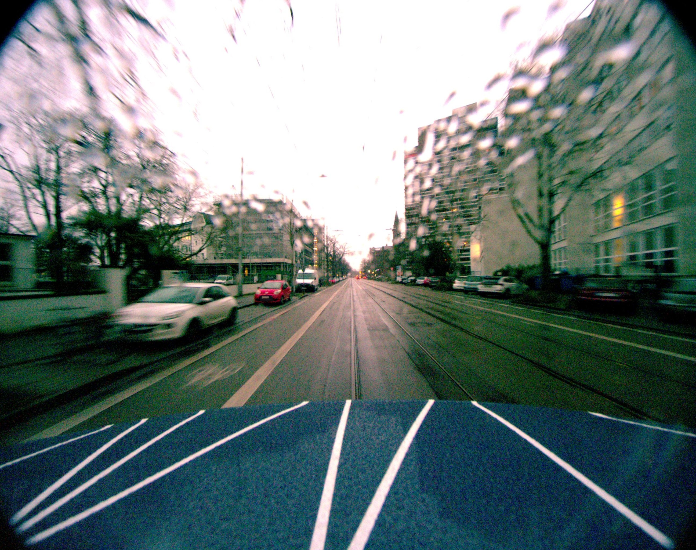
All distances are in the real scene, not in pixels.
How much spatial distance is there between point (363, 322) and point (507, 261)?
3114cm

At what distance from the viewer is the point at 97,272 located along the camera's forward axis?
8776 millimetres

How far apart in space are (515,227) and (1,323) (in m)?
40.4

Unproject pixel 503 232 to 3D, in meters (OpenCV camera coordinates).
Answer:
(20.32, -5.98, 32.32)

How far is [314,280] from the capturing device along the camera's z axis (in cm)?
2574

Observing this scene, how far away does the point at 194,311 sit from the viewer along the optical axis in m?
6.41

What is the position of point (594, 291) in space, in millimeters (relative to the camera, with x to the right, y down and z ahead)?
(9729, 555, 9717)

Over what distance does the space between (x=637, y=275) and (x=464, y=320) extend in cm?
1355

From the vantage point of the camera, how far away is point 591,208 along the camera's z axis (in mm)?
23009

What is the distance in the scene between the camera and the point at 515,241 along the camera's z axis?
31693mm

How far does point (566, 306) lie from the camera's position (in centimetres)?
1207

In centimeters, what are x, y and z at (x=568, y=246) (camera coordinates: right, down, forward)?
(2158, -311, 2409)

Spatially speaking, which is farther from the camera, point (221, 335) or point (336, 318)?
point (336, 318)

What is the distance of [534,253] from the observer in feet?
101

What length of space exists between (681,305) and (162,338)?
14.2m

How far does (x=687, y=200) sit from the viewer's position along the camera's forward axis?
13.1 metres

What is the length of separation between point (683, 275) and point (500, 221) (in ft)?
67.9

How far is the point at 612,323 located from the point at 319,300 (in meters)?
14.3

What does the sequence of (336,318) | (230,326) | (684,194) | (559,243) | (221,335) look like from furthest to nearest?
(559,243) → (684,194) → (336,318) → (230,326) → (221,335)

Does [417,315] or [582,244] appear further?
[582,244]

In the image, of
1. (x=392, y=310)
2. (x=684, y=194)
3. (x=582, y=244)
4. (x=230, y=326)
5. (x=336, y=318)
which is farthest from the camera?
(x=582, y=244)

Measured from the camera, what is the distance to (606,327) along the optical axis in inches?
314

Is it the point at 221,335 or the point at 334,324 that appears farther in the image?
the point at 334,324
